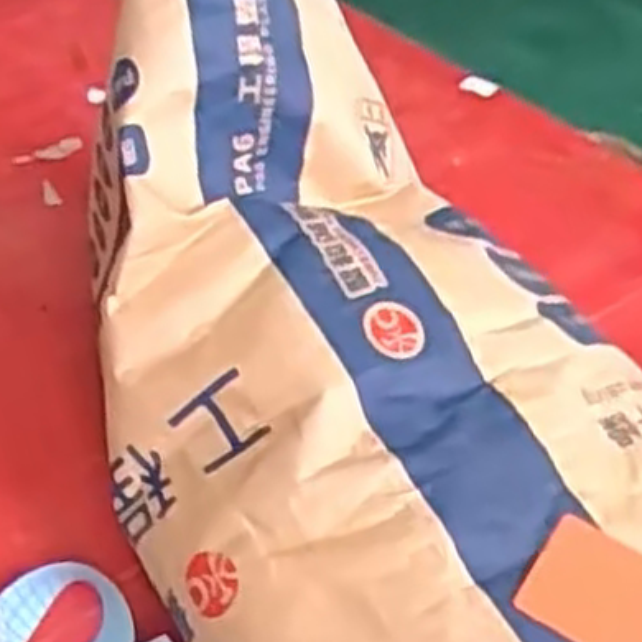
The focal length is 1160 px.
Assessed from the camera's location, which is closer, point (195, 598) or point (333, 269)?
point (195, 598)

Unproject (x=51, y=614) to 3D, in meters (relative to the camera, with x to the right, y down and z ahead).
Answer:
(-0.206, 0.225, 0.856)

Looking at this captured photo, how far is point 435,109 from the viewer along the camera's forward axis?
1.482m

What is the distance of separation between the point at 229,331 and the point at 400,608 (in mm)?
229

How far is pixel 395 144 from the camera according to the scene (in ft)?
3.432

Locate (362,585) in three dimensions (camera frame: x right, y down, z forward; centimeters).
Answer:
(2.7, 16.8, 73.1)

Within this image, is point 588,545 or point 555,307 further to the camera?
point 555,307

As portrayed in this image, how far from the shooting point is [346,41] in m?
0.977

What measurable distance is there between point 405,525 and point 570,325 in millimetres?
247

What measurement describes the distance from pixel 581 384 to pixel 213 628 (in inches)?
12.78

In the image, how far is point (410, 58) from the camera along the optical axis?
1.551 metres

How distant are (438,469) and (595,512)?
10.7cm

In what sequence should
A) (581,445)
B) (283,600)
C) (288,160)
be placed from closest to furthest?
(283,600), (581,445), (288,160)

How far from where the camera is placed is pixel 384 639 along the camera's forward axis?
72.1 cm

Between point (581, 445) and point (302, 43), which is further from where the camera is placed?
point (302, 43)

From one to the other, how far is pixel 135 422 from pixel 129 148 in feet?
0.628

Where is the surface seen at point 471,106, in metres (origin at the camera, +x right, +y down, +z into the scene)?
(0.179, -0.257, 1.503)

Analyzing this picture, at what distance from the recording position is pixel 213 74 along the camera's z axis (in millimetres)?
853

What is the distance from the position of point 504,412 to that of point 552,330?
0.106 m

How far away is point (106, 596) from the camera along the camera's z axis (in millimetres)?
859

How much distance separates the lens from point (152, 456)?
0.818 meters

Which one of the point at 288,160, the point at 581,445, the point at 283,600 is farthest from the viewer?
the point at 288,160

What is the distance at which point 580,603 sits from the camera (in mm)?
732
